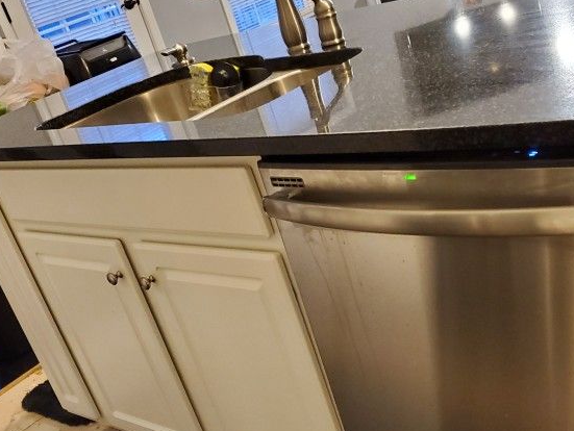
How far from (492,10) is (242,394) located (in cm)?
89

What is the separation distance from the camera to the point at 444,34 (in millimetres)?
1349

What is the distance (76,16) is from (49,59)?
5.94 feet

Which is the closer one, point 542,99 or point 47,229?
point 542,99

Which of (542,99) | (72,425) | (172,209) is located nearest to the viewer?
(542,99)

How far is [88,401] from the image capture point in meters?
2.03

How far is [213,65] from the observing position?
6.10ft

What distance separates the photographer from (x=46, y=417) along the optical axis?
2.35 m

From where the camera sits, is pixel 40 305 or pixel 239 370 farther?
pixel 40 305

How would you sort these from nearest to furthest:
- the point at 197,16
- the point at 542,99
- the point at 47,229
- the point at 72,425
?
the point at 542,99 → the point at 47,229 → the point at 72,425 → the point at 197,16

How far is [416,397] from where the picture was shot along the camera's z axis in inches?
42.2

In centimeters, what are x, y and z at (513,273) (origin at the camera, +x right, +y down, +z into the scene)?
(26, 7, 85)

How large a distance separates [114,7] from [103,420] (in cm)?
342

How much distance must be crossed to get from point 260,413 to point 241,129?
0.63 meters

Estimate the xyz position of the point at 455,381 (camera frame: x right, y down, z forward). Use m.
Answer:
(0.23, 0.23, 1.00)

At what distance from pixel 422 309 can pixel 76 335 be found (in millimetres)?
1132

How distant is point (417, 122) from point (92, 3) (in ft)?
13.9

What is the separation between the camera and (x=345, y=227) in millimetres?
978

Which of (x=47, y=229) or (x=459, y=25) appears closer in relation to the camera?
(x=459, y=25)

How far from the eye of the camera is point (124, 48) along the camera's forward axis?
3.37 meters

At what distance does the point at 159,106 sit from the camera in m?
1.94

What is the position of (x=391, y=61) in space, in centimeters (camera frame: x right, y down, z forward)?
(18, -26, 128)

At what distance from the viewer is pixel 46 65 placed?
2.95m
